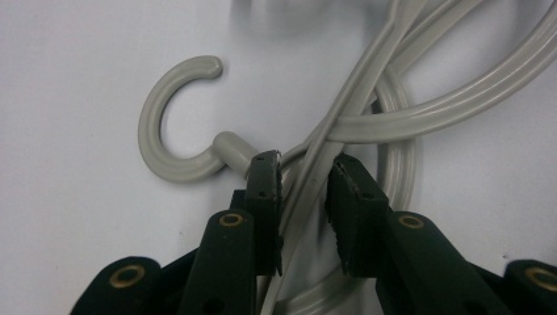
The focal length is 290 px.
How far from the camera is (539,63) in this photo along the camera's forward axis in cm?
7.3

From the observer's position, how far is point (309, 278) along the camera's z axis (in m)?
0.10

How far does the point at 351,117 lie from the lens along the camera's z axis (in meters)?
0.09

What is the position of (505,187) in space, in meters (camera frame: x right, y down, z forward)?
(0.078, 0.010, 0.097)

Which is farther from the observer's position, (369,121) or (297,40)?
(297,40)

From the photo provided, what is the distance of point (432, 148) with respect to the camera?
107mm

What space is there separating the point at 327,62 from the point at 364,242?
87 mm

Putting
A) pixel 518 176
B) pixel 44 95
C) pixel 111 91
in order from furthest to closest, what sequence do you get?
pixel 44 95, pixel 111 91, pixel 518 176

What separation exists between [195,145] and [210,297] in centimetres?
10.8

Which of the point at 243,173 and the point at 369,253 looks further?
the point at 243,173

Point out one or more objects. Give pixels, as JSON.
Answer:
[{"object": "thin hanger bar", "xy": [313, 177]}]

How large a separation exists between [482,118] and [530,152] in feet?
0.06

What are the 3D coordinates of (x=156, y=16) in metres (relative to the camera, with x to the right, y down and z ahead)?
(-0.077, -0.090, 0.179)

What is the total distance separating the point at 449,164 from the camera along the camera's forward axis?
0.10m

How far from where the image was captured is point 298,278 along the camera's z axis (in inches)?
3.80

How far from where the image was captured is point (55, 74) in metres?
0.21

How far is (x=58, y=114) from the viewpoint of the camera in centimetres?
19.6

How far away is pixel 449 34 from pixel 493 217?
0.07m
